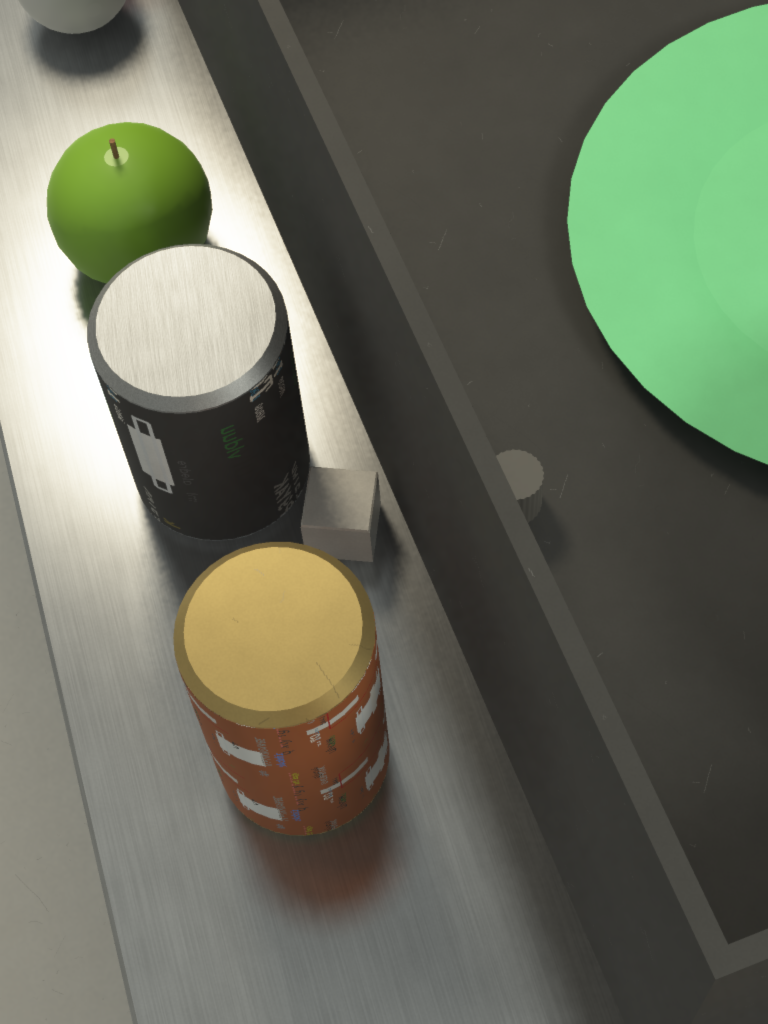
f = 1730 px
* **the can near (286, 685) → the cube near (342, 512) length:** 0.147 m.
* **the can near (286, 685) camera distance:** 0.549 m.
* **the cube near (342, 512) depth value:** 0.684 m.
